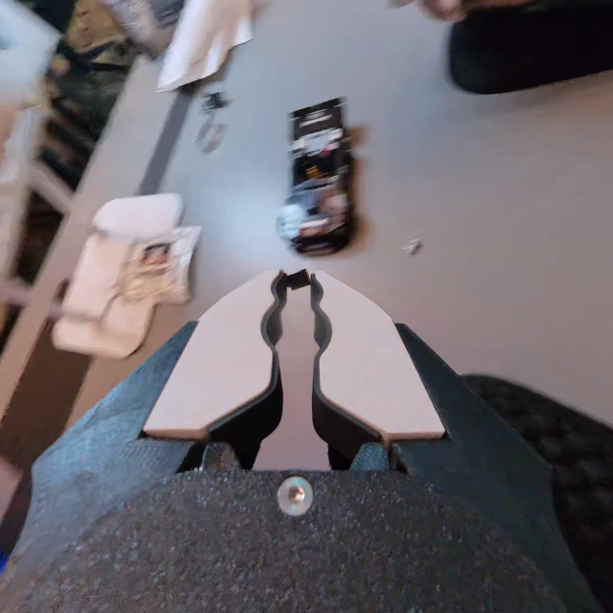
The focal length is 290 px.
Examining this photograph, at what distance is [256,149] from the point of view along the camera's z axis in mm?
376

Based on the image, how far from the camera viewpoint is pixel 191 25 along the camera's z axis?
41.6cm

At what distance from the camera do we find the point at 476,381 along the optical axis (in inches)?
8.85

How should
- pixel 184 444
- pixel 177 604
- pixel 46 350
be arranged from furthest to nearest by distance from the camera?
pixel 46 350 > pixel 184 444 > pixel 177 604

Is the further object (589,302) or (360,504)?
(589,302)

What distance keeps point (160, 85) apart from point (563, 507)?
2.334 feet

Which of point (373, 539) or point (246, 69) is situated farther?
point (246, 69)

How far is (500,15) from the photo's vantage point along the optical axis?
0.275 meters

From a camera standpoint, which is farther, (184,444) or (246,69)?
(246,69)

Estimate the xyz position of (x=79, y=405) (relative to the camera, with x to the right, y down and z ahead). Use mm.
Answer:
(-286, 124, 369)

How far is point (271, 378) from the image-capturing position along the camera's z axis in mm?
75

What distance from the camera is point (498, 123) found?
0.276 m

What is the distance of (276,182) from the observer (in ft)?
1.149

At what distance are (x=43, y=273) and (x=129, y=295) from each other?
231 millimetres

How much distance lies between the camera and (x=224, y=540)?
0.148 ft

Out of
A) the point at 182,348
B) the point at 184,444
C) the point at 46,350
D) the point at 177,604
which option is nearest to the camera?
the point at 177,604

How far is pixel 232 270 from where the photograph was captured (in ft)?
1.117

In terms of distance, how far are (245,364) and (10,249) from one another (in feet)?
0.928

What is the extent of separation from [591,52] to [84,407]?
0.636 meters

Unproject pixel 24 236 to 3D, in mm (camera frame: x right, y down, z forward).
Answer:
(-1784, -446, 1795)

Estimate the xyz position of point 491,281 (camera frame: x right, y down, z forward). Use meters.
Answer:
(0.154, -0.022, 0.248)

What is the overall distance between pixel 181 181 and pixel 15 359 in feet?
1.205

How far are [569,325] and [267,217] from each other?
29.6 cm
